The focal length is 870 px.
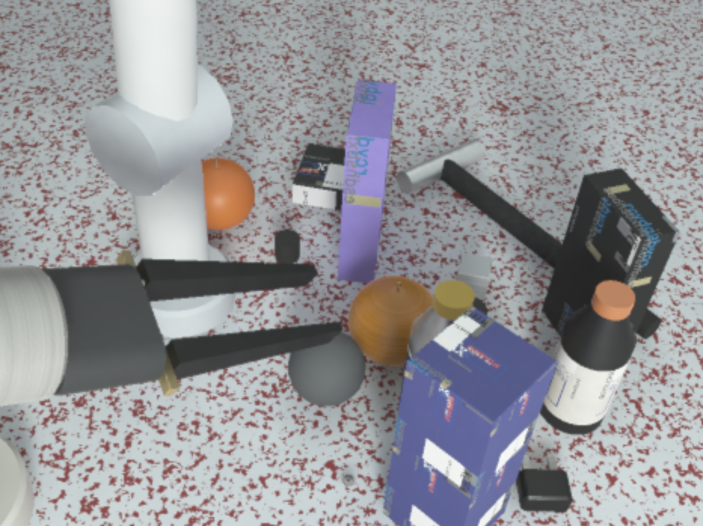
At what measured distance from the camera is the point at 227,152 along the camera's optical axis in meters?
1.013

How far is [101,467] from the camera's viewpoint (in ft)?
2.292

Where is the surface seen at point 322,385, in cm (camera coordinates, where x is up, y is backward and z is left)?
(-10.1, -71.5, 2.4)

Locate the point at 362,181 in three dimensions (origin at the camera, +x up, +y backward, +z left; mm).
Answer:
(72, -784, -10)

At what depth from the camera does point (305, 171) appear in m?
0.949

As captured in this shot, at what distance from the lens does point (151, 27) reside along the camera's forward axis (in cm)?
60.5

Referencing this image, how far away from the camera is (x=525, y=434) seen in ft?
1.981

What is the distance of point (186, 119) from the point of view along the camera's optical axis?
67.4cm

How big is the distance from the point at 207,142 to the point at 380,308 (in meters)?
0.201

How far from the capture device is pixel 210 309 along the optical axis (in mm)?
793

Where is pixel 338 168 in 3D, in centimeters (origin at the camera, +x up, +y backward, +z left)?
(10.3, -95.6, 1.4)

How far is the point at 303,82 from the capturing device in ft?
3.711

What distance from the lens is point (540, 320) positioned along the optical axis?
2.781 ft
